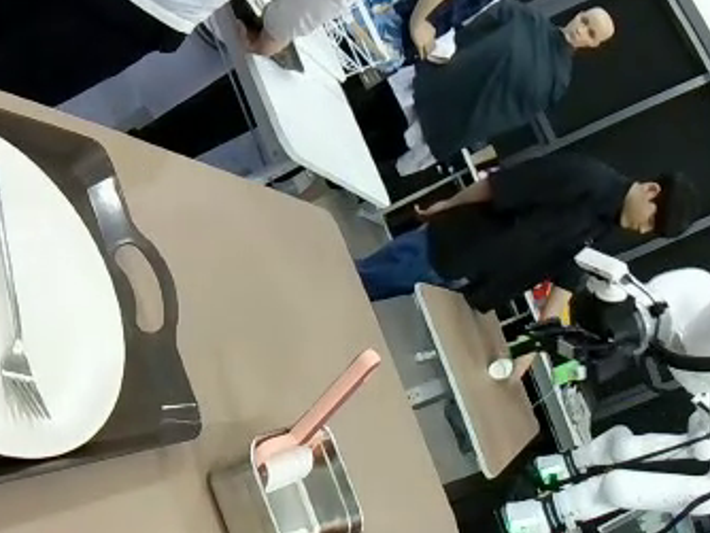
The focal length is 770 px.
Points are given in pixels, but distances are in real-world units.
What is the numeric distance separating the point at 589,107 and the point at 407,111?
1831 mm

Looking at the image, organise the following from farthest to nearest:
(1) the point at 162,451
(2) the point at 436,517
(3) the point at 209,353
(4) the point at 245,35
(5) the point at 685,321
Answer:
1. (4) the point at 245,35
2. (2) the point at 436,517
3. (5) the point at 685,321
4. (3) the point at 209,353
5. (1) the point at 162,451

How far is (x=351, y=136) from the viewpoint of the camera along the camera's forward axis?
171.6 centimetres

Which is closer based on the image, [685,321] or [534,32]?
[685,321]

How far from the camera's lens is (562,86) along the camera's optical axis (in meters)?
2.940

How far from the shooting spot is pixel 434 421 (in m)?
2.143

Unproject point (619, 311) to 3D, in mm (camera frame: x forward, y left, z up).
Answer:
(978, -348, -53)

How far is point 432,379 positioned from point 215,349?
1.444 metres

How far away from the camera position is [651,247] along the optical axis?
4294 mm

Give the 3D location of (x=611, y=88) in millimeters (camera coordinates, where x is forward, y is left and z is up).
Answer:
(4334, -1507, 1072)

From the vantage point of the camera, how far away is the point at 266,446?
0.648m

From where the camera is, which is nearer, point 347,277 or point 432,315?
point 347,277

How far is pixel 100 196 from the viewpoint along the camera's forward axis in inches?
25.95

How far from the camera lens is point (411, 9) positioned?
2.103 metres

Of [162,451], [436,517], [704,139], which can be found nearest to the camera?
[162,451]

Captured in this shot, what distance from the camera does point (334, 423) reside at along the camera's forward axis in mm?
940

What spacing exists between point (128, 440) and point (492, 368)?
2091 mm

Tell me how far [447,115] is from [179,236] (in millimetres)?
2309

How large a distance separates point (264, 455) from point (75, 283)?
0.715ft

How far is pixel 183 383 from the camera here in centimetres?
63.4

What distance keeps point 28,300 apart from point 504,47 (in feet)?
8.435

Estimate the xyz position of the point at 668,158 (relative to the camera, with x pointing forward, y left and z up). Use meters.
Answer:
(4.229, -1.815, 0.657)

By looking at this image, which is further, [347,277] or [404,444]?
[347,277]
